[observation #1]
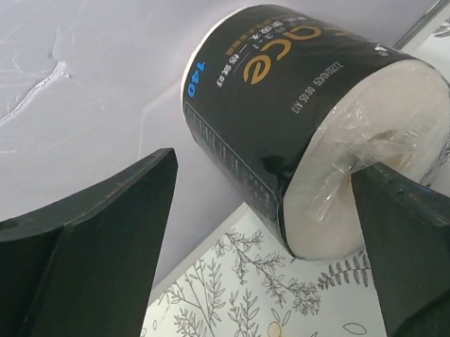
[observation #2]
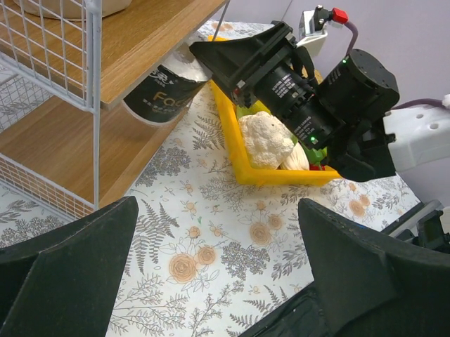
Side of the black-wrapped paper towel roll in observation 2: left.
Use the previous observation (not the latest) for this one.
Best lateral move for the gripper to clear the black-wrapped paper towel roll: left.
